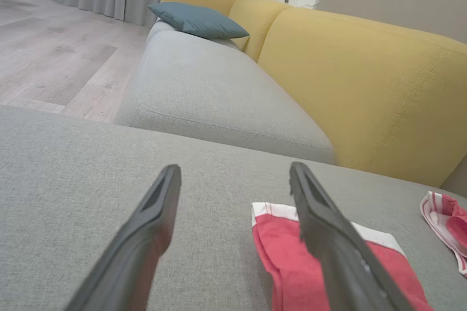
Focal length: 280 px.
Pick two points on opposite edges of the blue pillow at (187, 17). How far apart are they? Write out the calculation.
Real size: about 66.3 cm
Opposite edges: (148, 7), (249, 34)
Apparent size = sqrt((249 - 148)^2 + (34 - 7)^2) = 105 px
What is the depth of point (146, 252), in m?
0.071
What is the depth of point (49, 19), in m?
2.327
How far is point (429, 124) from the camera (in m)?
0.660
